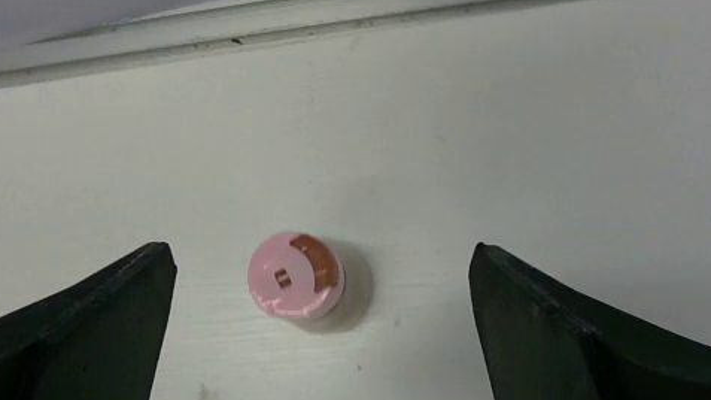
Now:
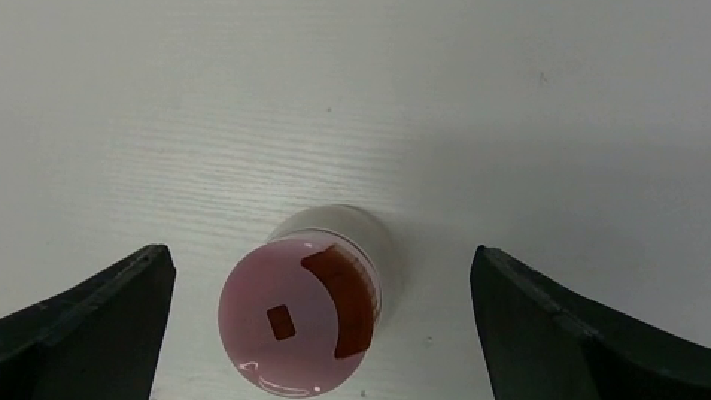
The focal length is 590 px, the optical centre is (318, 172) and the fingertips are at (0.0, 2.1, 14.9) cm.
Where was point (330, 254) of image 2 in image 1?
[306, 237]
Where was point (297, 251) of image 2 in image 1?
[286, 238]
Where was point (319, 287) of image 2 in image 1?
[301, 255]
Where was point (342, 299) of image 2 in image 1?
[315, 261]
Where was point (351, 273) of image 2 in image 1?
[321, 248]
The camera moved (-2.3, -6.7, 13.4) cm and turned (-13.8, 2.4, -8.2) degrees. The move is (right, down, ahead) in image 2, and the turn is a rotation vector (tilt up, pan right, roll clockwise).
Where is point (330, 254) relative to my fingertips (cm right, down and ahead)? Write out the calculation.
Match in image 1: (306, 237)
Lens distortion: small
Corrected for the turn = (306, 237) rotated by (13.8, -2.4, 8.2) degrees = (282, 90)
Shift in y = 90 − 254 = -164 px
Pixels from centre = 90 − 172 = -82 px
Depth = (focal length × move down − pixels from centre × move ahead) / shift = (590 × (-6.7) − (-82) × 13.4) / (-164) = (-3953 − (-1098.8)) / (-164) = -2854.2 / (-164) = 17.4 cm
Right of the camera = (x − centre x) × depth / focal length = (330 − 318) × 17.4 / 590 = 0.4 cm
Down from the camera = (y − centre y) × depth / focal length = (254 − 172) × 17.4 / 590 = 2.4 cm
From the fingertips = (right, down, depth) − fingertips = (0.4, 2.4, 17.4) − (0.0, 2.1, 14.9) = (0.4, 0.3, 2.5) cm
Between the fingers? no
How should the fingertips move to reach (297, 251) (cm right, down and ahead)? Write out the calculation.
Match in image 1: (286, 238)
Lens distortion: small
Corrected for the turn = (286, 238) rotated by (13.8, -2.4, 8.2) degrees = (262, 89)
Shift in y = 89 − 251 = -162 px
Pixels from centre = 89 − 172 = -83 px
Depth = (focal length × move down − pixels from centre × move ahead) / shift = (590 × (-6.7) − (-83) × 13.4) / (-162) = (-3953 − (-1112.2)) / (-162) = -2840.8 / (-162) = 17.5 cm
Right of the camera = (x − centre x) × depth / focal length = (297 − 318) × 17.5 / 590 = -0.6 cm
Down from the camera = (y − centre y) × depth / focal length = (251 − 172) × 17.5 / 590 = 2.3 cm
From the fingertips = (right, down, depth) − fingertips = (-0.6, 2.3, 17.5) − (0.0, 2.1, 14.9) = (-0.6, 0.2, 2.6) cm
Between the fingers? no
